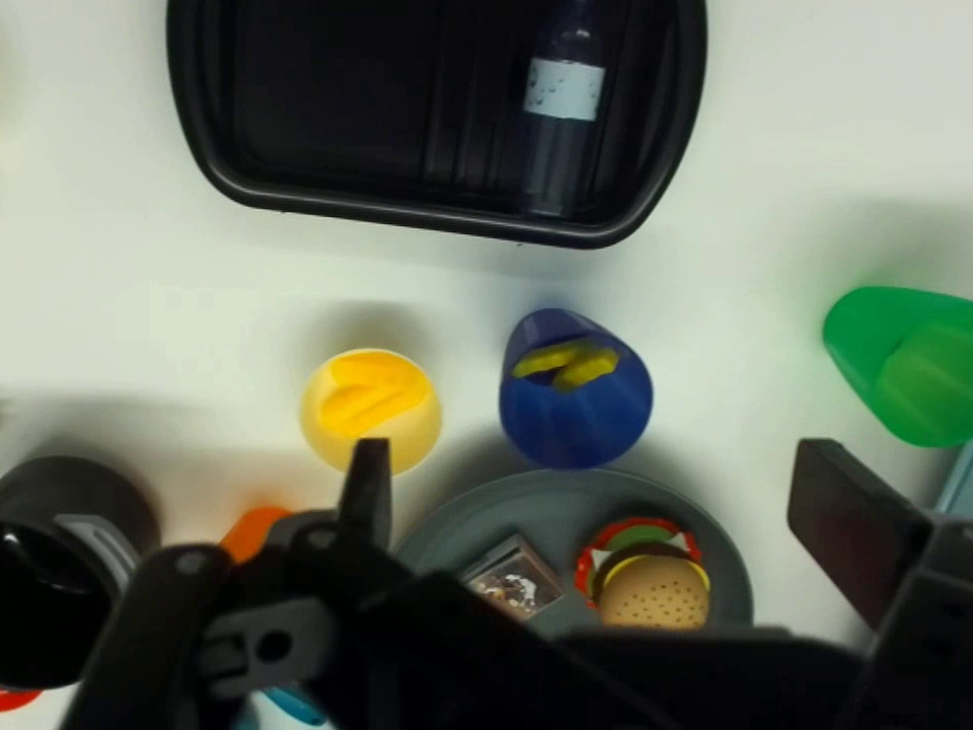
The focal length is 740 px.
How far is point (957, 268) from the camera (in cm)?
42.7
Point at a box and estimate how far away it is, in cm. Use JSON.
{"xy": [516, 578], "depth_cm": 48.1}
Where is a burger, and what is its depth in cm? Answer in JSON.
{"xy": [653, 588], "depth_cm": 44.3}
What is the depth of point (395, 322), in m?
0.435
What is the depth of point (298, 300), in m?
0.429
